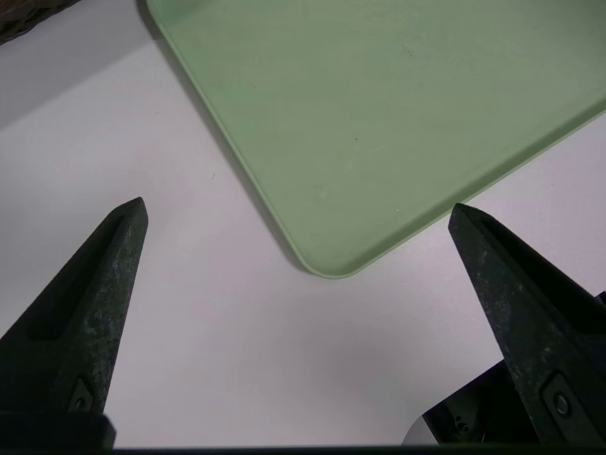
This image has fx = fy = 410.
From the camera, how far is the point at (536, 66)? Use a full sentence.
The camera sees the point at (536, 66) at a depth of 13.7 in.
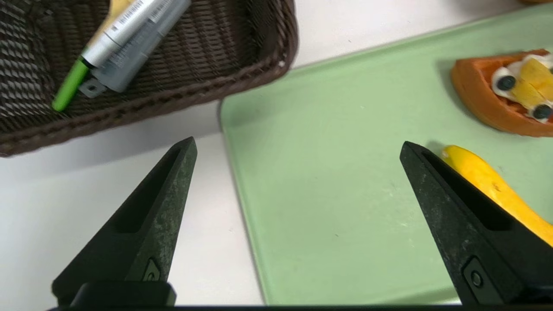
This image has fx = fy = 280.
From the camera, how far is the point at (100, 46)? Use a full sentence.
The camera sees the point at (100, 46) at a depth of 10.4 in.
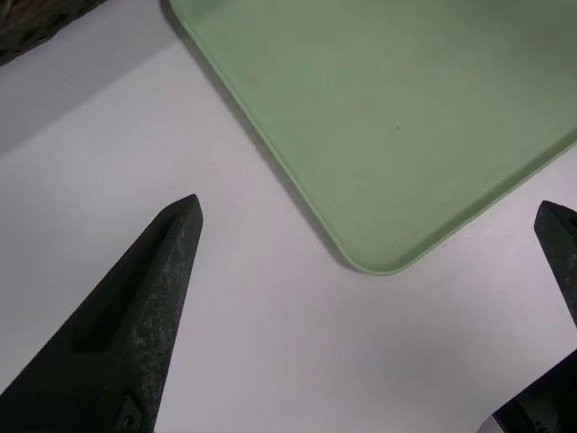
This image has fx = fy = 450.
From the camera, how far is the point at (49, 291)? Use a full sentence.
The camera sees the point at (49, 291) at a depth of 13.1 in.
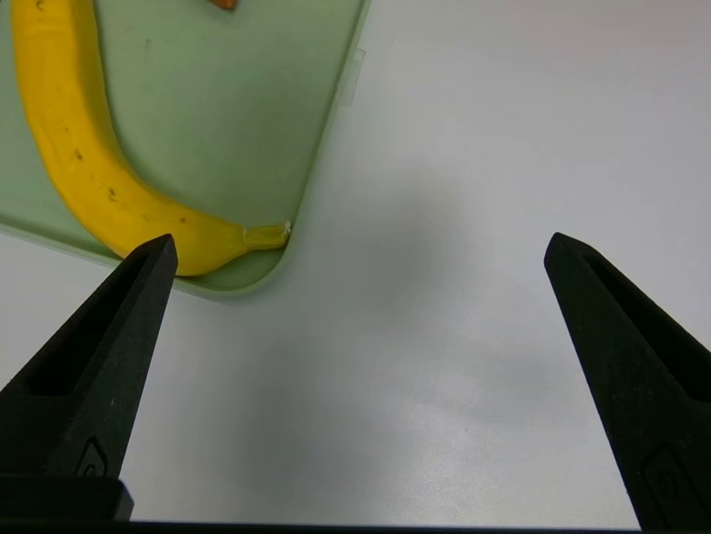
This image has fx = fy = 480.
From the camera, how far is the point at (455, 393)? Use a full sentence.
The camera sees the point at (455, 393) at a depth of 9.0 in.
